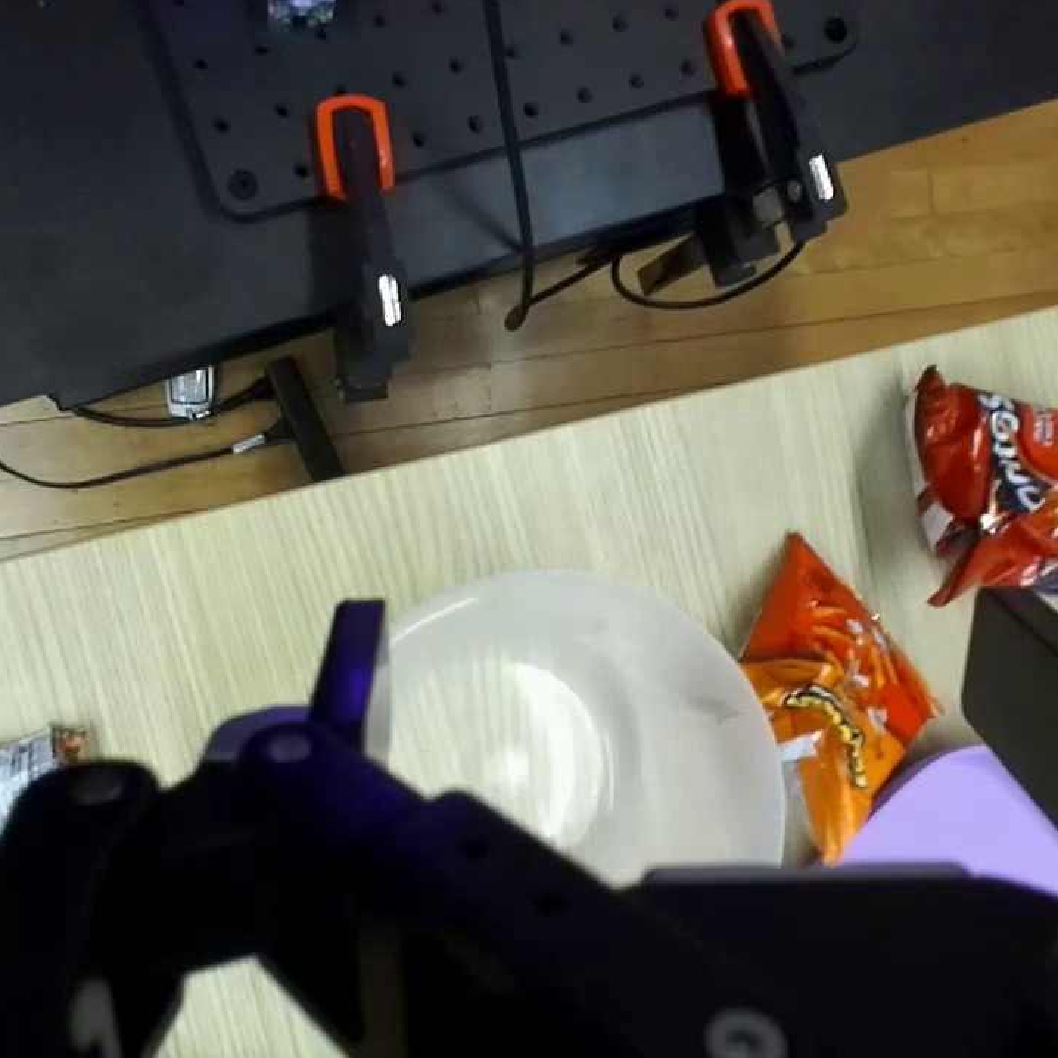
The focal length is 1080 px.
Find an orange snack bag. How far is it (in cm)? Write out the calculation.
Location: (843, 688)
Endpoints: (783, 551), (880, 786)
Size in the image = sqrt((880 - 783)^2 + (786 - 551)^2) = 254 px
Real size ≈ 11.8 cm
Depth = focal length * real size / size in the image = 1080 * 11.8 / 254 = 50.2 cm
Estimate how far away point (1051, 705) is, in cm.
13.5
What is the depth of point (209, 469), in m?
1.178
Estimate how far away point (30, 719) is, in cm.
45.0
